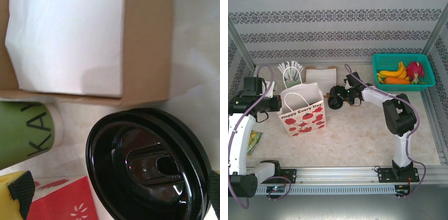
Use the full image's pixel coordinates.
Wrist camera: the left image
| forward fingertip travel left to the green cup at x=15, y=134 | 8.1 centimetres |
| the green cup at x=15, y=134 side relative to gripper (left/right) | left |
